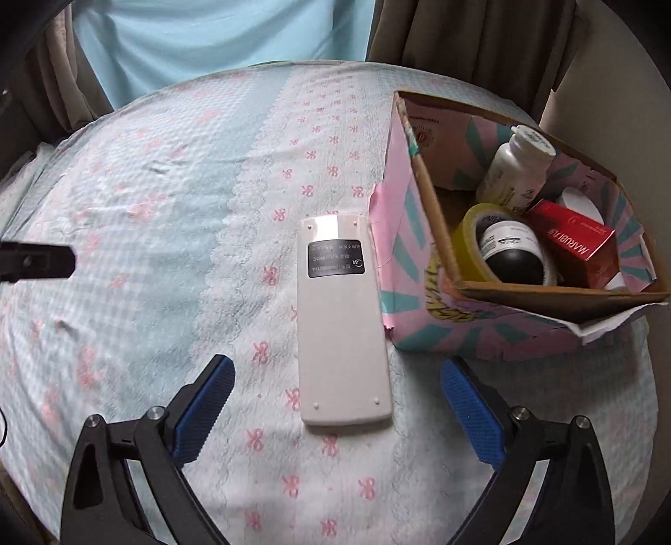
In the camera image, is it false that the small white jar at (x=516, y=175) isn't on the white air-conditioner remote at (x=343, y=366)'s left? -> No
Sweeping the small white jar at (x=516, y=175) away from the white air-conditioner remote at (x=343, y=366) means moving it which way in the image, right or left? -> Right
